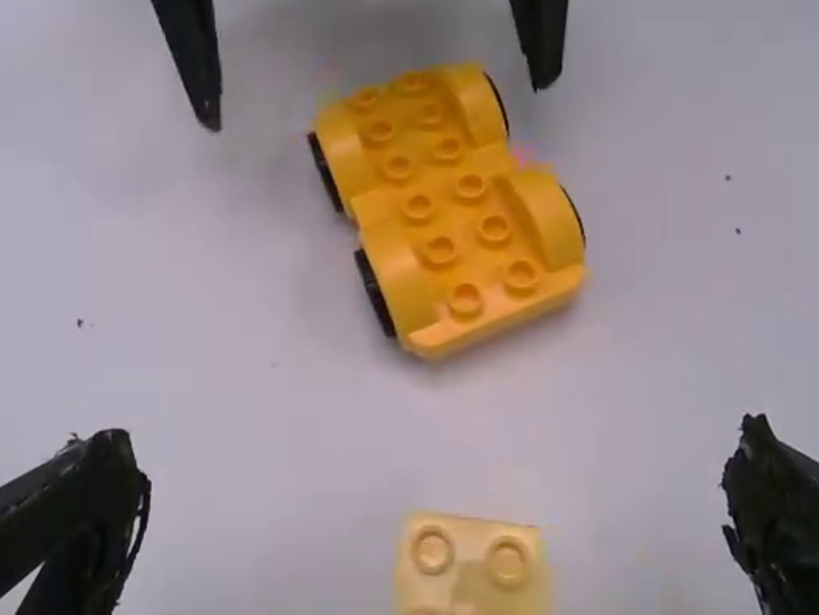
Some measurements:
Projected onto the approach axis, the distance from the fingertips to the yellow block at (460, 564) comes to 16 mm.
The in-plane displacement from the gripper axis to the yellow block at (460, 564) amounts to 7 mm to the right and 45 mm down.
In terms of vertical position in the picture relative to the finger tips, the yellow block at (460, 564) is further down.
